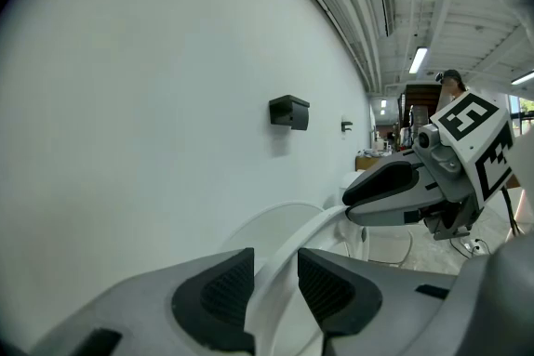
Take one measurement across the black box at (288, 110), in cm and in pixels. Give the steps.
True size ≈ 11.9 cm
Edges: (288, 126), (289, 95)
Apparent size = √((289 − 288)² + (126 − 95)²) = 31 px
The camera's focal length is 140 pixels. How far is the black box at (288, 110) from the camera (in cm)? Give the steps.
Distance from the camera = focal length × true size ÷ apparent size = 140 × 11.9 ÷ 31 = 53.7 cm
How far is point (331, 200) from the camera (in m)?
1.269
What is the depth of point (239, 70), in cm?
41.8
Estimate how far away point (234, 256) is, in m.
0.085
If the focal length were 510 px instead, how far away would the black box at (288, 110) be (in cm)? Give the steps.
Distance from the camera = focal length × true size ÷ apparent size = 510 × 11.9 ÷ 31 = 195.8 cm
